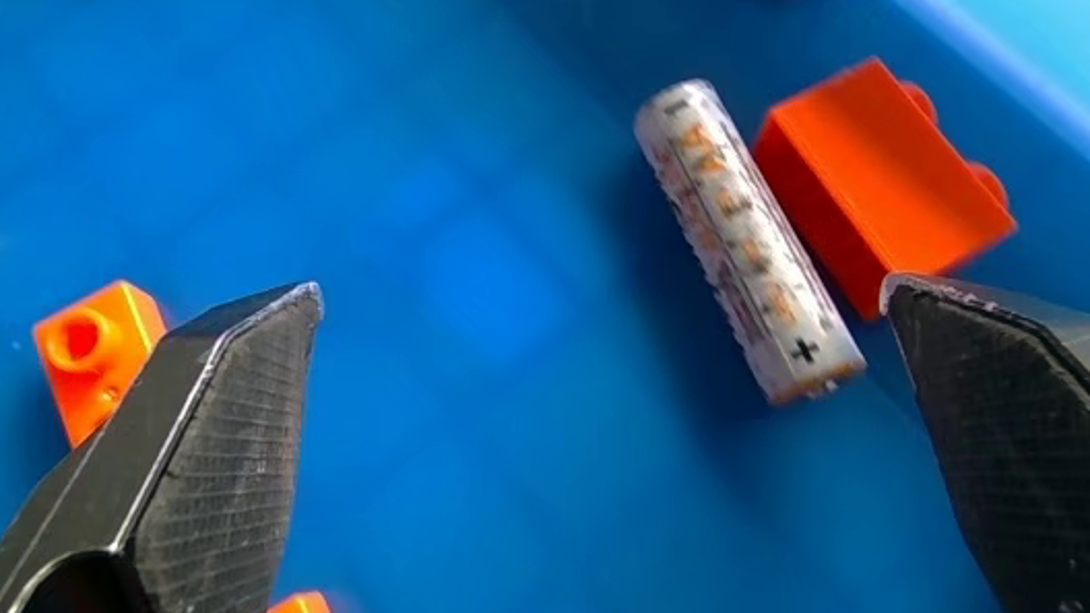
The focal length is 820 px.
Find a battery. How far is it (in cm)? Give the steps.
Location: (799, 347)
Edge pixels: (659, 93), (823, 393)
Size in pixels = sqrt((823 - 659)**2 + (393 - 93)**2) = 342 px
True size ~ 5.0 cm
Distance = focal length * true size / size in pixels = 820 * 5.0 / 342 = 12.0 cm
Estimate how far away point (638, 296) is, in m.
0.127
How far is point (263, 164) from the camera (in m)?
0.141
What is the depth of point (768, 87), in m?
0.138
